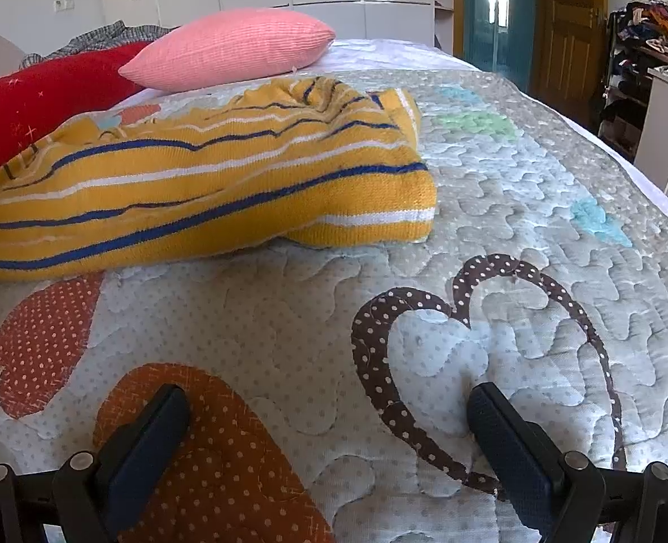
Compared with the surface at x=356, y=106, the surface at x=579, y=60 is farther from the lens by one hundred fifty-one centimetres.
Relative to the camera, the surface at x=258, y=378 sits at a depth of eleven centimetres.
In terms of distance to the camera, between the surface at x=426, y=473 and the surface at x=562, y=64 the larger belongs to the surface at x=562, y=64.
The z-distance from the camera to the surface at x=33, y=306 is fourteen centimetres.
The surface at x=435, y=127 has a depth from the camera of twenty-nine centimetres.
